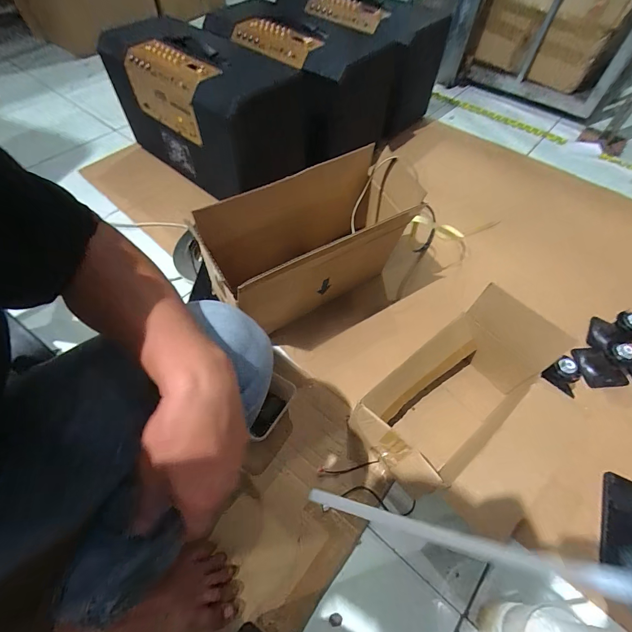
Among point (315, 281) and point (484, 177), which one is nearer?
point (315, 281)

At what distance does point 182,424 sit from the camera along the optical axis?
249 millimetres

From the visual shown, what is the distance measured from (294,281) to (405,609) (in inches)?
22.05

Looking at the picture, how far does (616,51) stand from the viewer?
123.0 cm

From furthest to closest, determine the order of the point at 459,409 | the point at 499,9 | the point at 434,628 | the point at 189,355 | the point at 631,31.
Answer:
the point at 499,9 → the point at 631,31 → the point at 459,409 → the point at 434,628 → the point at 189,355

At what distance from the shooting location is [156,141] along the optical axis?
41.90 inches

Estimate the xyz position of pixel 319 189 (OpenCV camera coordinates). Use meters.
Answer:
(0.007, -0.243, 0.645)

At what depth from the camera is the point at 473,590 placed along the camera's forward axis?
0.536 metres

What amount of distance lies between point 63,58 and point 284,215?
7.063 feet

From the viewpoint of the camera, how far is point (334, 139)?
122.0cm

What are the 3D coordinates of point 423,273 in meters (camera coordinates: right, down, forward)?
(0.281, -0.111, 0.883)

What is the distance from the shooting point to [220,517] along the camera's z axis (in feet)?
1.885

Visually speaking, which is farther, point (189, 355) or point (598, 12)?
point (598, 12)

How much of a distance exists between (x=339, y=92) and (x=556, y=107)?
1119 mm

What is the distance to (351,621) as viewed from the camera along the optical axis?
1.695 feet

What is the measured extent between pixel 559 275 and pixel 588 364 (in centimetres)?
34.3

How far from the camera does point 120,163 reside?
1.314 m

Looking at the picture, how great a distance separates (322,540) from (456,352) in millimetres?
423

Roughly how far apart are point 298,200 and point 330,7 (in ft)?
3.102

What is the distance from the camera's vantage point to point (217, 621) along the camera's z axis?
0.488 metres

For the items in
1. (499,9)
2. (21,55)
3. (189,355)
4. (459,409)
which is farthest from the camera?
(21,55)

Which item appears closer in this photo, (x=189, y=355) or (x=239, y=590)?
(x=189, y=355)

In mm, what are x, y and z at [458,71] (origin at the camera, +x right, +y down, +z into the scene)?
(656, -1130, 1555)
